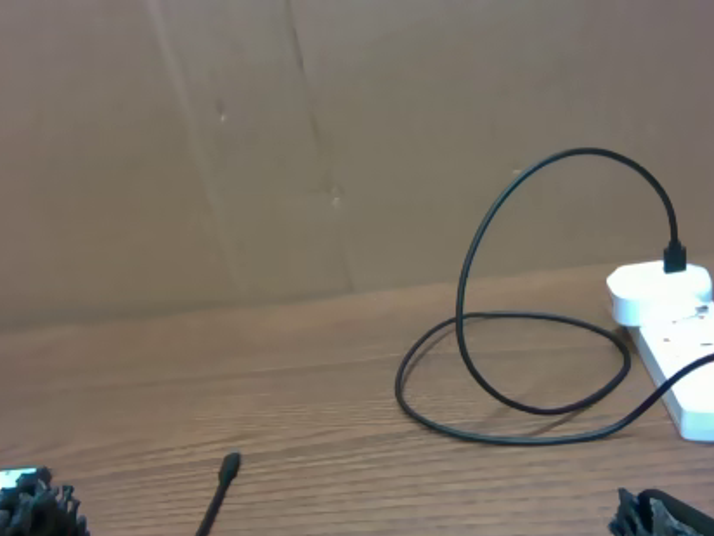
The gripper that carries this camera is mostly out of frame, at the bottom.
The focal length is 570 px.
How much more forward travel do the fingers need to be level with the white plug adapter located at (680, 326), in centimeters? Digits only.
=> 28.9
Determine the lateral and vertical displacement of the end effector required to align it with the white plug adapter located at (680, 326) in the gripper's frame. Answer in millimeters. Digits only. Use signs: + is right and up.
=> (229, -106)
